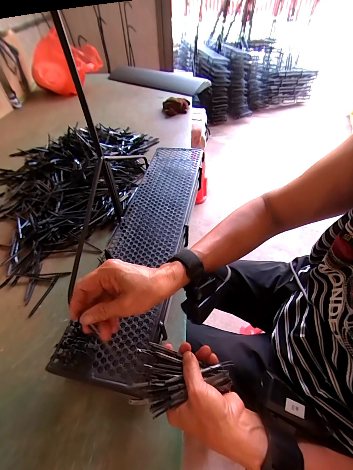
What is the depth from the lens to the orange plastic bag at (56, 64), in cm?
107.8
